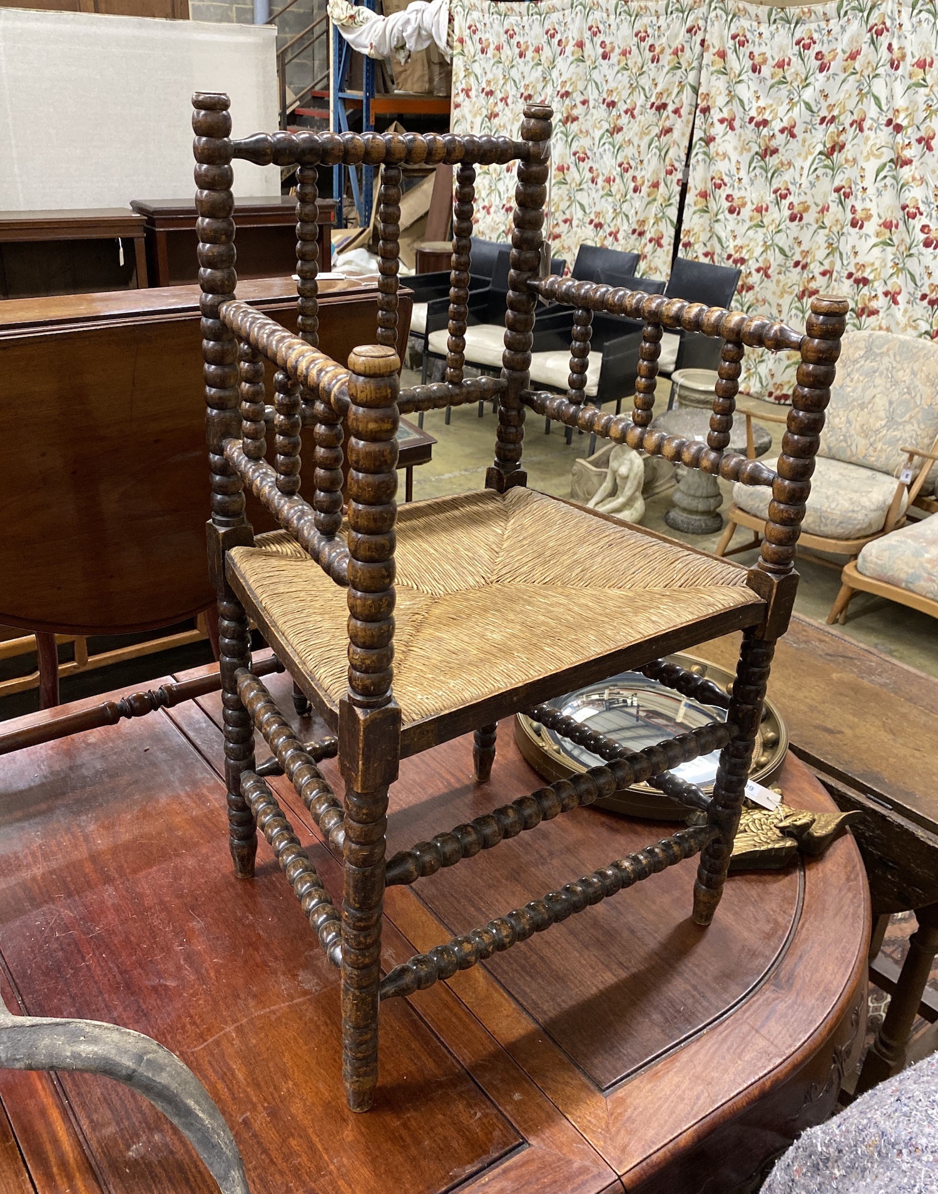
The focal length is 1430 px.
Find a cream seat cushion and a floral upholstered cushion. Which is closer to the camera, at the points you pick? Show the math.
Cream seat cushion: at (493, 595), depth: about 146.3 cm
Floral upholstered cushion: at (832, 499), depth: about 345.5 cm
Depths: 146.3 < 345.5
Answer: cream seat cushion
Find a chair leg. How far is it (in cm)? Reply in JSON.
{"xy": [363, 942], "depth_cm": 128.6}
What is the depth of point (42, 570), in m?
1.738
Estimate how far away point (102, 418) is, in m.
1.713
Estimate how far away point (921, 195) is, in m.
4.294
